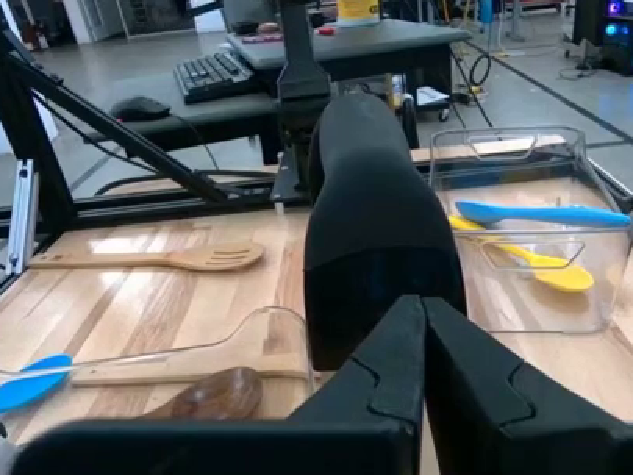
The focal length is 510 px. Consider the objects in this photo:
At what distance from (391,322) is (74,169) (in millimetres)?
3877

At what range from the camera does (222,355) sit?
1.507ft

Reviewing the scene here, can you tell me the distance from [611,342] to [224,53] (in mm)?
1229

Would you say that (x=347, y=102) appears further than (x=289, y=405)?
No

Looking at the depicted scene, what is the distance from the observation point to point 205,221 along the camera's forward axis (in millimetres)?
716

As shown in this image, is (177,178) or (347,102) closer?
(347,102)

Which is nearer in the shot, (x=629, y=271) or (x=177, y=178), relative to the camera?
(x=629, y=271)

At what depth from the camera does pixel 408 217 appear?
153 millimetres

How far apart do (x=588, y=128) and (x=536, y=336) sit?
330.0 centimetres

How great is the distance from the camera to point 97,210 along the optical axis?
0.765 meters

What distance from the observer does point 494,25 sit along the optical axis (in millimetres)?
5330

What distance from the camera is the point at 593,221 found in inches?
14.87

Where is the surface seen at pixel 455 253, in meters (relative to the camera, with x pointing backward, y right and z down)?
(-0.158, 0.044, 0.005)

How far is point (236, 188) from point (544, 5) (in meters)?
5.772

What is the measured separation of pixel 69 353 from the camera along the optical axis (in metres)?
0.496

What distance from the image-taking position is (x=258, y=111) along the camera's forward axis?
0.989m

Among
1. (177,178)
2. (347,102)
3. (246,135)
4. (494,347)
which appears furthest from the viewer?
(246,135)

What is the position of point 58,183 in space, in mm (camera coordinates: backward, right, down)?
(-724, -344, -73)

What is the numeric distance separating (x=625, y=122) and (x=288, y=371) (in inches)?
141.67

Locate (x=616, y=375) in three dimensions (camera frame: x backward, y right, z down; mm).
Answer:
(-361, 227, 105)

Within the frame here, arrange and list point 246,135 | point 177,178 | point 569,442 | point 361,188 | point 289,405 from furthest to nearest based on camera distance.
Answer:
point 246,135 > point 177,178 > point 289,405 > point 361,188 > point 569,442

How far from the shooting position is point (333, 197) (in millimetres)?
158

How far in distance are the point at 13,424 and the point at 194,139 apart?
0.650 metres
